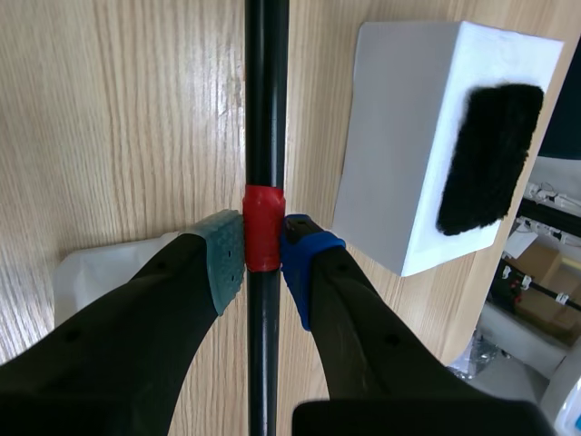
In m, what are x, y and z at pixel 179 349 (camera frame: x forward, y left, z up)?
(0.083, 0.028, -0.031)

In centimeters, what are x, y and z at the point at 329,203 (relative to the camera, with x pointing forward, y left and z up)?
(28.2, -2.7, 1.0)

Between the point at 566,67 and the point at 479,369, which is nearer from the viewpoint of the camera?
the point at 566,67

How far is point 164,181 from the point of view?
0.677ft

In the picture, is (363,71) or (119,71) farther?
(363,71)

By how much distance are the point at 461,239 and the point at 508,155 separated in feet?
0.22

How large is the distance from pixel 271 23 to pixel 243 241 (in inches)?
2.49

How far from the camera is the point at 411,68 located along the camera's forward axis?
20.4 cm

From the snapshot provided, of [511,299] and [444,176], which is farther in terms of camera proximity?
[511,299]

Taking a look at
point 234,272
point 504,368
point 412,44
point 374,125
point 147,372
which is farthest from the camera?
point 504,368

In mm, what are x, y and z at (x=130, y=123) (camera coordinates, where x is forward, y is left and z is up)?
(183, 86, 48)

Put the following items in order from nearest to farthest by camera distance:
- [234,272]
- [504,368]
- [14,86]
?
[234,272]
[14,86]
[504,368]

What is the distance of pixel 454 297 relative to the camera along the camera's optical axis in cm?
47.7

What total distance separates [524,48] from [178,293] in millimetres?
236

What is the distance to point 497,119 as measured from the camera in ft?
0.69

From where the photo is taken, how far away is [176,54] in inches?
7.16

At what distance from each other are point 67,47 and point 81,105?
2.5 centimetres

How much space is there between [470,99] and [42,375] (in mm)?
220

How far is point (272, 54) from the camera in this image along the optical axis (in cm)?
9.6

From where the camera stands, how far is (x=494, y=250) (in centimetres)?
48.3

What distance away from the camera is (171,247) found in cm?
8.9

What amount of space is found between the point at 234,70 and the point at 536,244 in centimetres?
203.5

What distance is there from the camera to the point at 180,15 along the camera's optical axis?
6.90 inches
